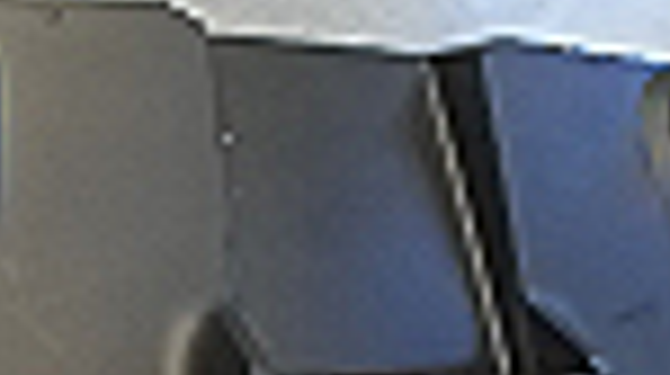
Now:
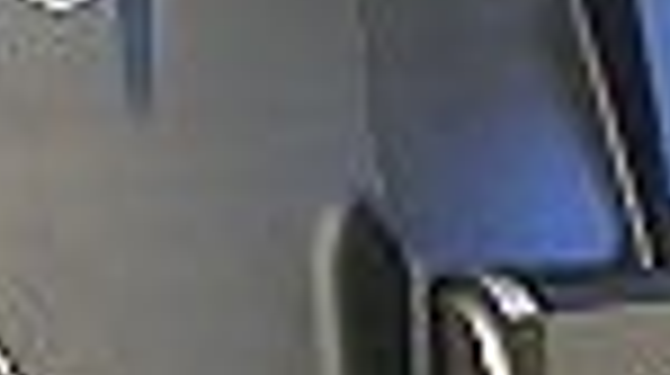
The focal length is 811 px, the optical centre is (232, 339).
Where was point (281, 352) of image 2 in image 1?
out of view
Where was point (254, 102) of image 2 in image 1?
[105, 209]
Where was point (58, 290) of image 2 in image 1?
out of view
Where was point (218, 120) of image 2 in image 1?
[67, 227]
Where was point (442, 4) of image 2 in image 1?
[305, 104]
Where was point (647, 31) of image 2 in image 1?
[500, 137]
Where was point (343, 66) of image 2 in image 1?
[198, 172]
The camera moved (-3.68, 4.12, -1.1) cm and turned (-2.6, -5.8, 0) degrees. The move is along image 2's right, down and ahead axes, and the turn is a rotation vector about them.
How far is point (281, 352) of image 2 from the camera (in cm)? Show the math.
Match in image 1: out of view, so can't triangulate
Depth by eye ≈ 42.7 cm
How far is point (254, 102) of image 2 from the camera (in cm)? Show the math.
Match in image 1: (105, 209)
Lens distortion: small
With the camera's turn undone = (105, 209) rotated by (2.6, 5.8, 0) degrees = (187, 173)
Parallax in y = 173 - 102 = 71 px
Pixels from centre = 173 - 339 = -166 px
Depth = (focal length × move down - pixels from centre × move ahead) / parallax = (811 × 4.12 - (-166) × (-1.1)) / 71 = (3341.32 - 182.6) / 71 = 3158.72 / 71 = 44.5 cm
